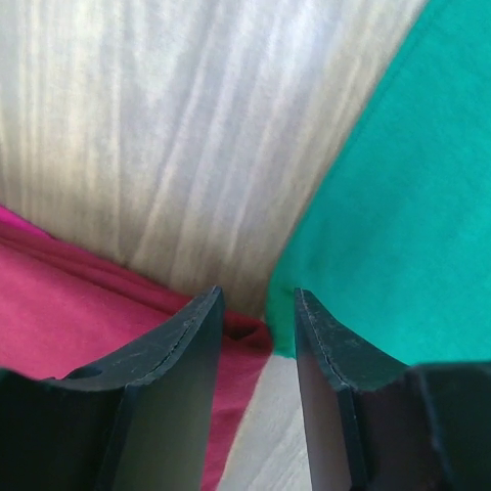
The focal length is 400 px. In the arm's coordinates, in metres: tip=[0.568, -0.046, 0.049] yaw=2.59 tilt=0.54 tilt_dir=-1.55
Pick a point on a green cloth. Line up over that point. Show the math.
Green cloth: at (446, 235)
Where the gripper would land: (275, 268)
Gap right in the image ≈ 0.064 m
Gap up in the image ≈ 0.022 m
Image right, in the arm's axes = (cos(yaw), sin(yaw)) = (cos(2.59), sin(2.59)) = (-0.852, 0.524)
Image up, in the arm's axes = (-sin(yaw), cos(yaw)) = (-0.524, -0.852)
Move = gap right * image right + gap up * image up = 0.064 * (-0.852, 0.524) + 0.022 * (-0.524, -0.852) = (-0.066, 0.015) m
Goal = tip + move = (0.568, -0.046) + (-0.066, 0.015) = (0.502, -0.031) m
Length of the move = sqrt((-0.066)^2 + 0.015^2) = 0.068 m
Lined up before the move (within 0.02 m)? 0.068 >= 0.02, so no
